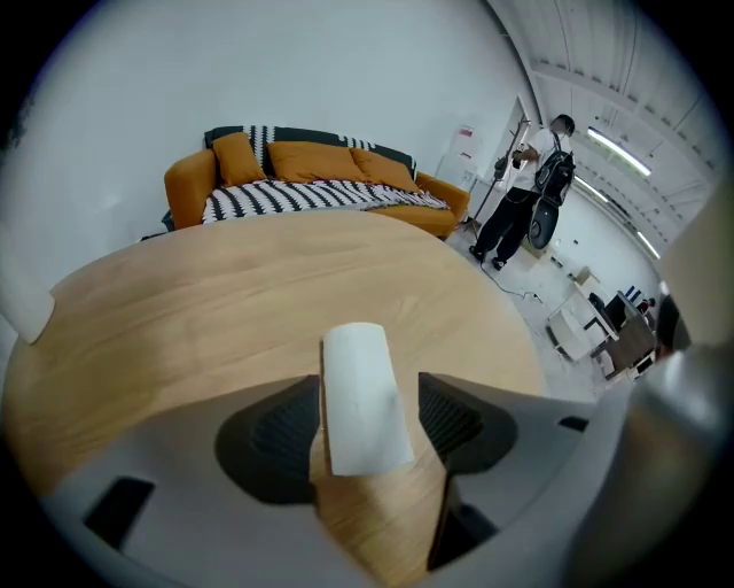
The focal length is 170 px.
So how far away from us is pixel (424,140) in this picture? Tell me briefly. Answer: Pixel (424,140) sits about 130.3 centimeters away.
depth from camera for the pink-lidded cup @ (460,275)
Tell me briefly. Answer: I can't tell, because I don't see any pink-lidded cup.
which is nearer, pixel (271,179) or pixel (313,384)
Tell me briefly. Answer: Pixel (313,384), by the look of it.
